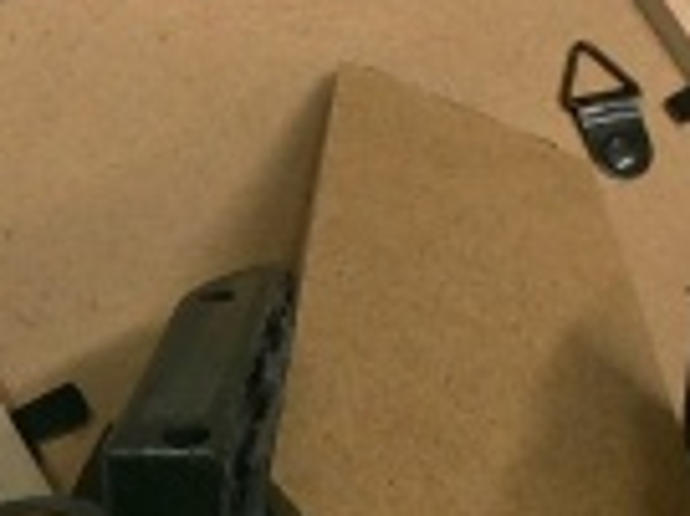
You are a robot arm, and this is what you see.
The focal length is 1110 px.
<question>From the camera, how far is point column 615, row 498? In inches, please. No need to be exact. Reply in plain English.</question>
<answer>Point column 615, row 498 appears at a camera distance of 3 in.</answer>
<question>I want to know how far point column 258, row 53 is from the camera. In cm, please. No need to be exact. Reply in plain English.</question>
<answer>The z-distance from the camera to point column 258, row 53 is 14 cm.</answer>
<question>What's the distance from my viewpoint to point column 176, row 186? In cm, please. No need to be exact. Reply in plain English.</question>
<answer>In camera coordinates, point column 176, row 186 has a depth of 13 cm.</answer>
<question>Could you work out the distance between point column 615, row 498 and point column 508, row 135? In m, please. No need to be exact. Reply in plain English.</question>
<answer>Point column 615, row 498 and point column 508, row 135 are 0.05 m apart.</answer>
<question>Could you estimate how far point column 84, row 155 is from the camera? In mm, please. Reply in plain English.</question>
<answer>Point column 84, row 155 lies at roughly 131 mm from the camera.</answer>
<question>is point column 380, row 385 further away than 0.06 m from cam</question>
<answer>Yes.</answer>
